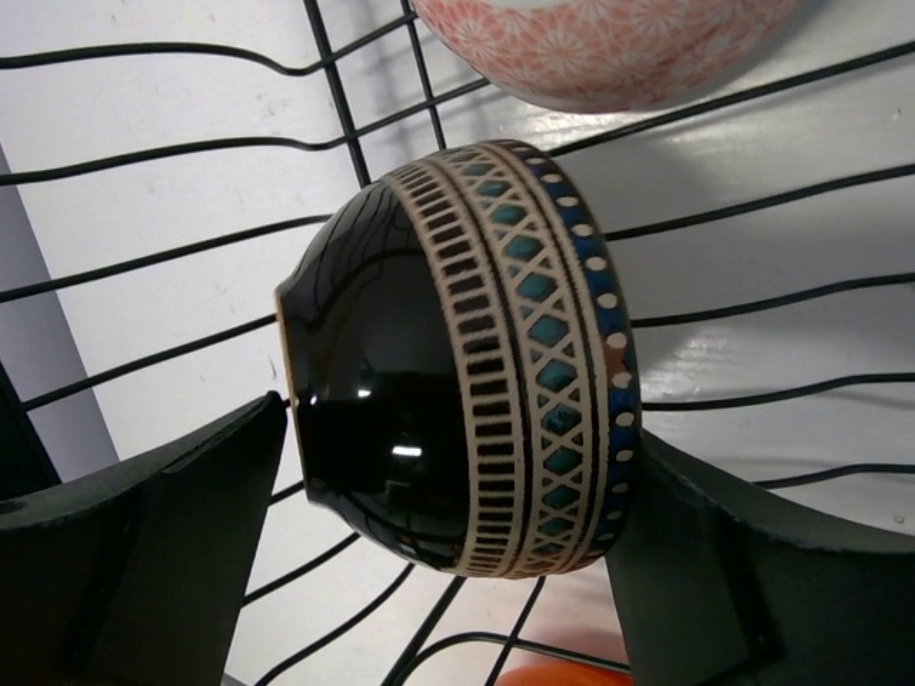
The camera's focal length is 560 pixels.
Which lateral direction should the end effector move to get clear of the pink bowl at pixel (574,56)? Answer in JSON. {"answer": "left"}
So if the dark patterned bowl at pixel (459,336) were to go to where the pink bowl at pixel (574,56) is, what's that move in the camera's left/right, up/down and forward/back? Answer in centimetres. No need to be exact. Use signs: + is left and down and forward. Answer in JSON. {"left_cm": -3, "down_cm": -6, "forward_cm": 2}
